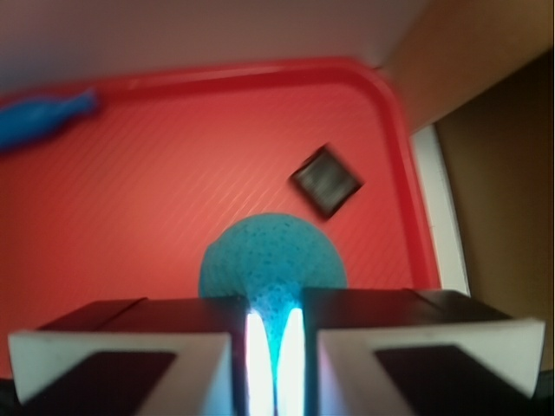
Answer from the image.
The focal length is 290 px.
**Question:** distance the surface at x=240, y=100 and the surface at x=125, y=131
Tell me briefly.
**Answer:** 10 cm or so.

**Question:** Is the surface at x=401, y=279 at less than 10 cm from the camera? Reply YES or NO.
**Answer:** NO

**Question:** How far is the surface at x=53, y=194 from where the picture was taken? Tell me briefly.
**Answer:** 22 cm from the camera.

**Question:** So is the surface at x=240, y=100 further from the camera than 50 cm, would you say? Reply YES or NO.
**Answer:** NO

**Question:** What is the depth value of the surface at x=16, y=149? Tell me briefly.
**Answer:** 22 cm.

**Question:** Tell me how far into the scene the surface at x=125, y=131 sits, measured from the camera. Answer in a sentence.
**Answer:** The surface at x=125, y=131 sits about 23 cm away.

**Question:** distance between the surface at x=53, y=194 and the surface at x=401, y=279? Tell me briefly.
**Answer:** ~30 cm

**Question:** how far between the surface at x=16, y=149 and the surface at x=390, y=279
Tell me briefly.
**Answer:** Around 34 cm.

